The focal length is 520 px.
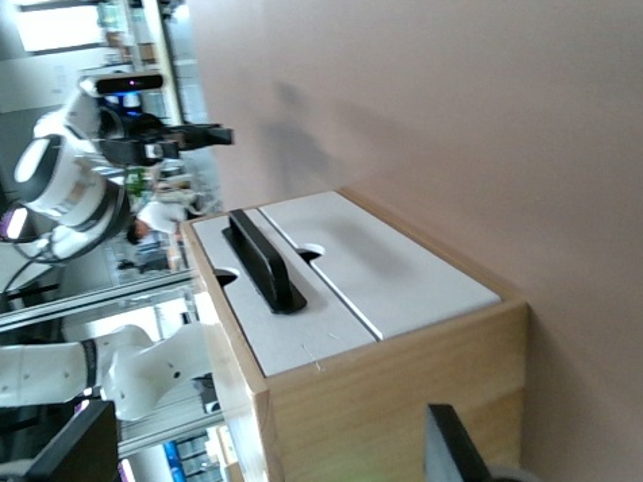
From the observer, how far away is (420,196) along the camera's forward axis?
1.601 feet

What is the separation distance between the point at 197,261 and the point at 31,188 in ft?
1.073

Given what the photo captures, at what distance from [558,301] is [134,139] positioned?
22.75 inches

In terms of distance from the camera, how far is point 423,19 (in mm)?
414

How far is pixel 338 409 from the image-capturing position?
344mm

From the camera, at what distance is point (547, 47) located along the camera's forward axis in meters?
0.306

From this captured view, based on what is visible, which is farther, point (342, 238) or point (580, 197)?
point (342, 238)

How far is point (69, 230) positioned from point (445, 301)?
59.5 cm

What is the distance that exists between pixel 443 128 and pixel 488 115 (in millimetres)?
58

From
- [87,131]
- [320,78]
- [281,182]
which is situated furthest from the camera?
[281,182]

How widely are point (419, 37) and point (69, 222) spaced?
21.70 inches

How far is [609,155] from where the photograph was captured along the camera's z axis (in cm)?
28.5

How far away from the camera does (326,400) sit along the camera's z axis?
0.337 m

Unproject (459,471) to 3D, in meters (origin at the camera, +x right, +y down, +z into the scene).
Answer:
(0.030, 0.051, 0.117)

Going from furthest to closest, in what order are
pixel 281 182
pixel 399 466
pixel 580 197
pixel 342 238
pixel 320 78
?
pixel 281 182, pixel 320 78, pixel 342 238, pixel 399 466, pixel 580 197

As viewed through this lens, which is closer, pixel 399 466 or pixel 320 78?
pixel 399 466

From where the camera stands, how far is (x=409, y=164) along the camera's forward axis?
19.37 inches

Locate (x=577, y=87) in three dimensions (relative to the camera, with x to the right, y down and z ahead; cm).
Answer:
(14.4, -8.7, 29.3)

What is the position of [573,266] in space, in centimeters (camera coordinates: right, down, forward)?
(15.8, 1.6, 33.2)

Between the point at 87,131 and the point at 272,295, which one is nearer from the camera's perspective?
the point at 272,295

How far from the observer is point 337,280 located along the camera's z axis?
0.434m

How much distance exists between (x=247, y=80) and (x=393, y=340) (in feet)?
2.551

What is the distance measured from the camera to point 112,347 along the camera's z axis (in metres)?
1.055
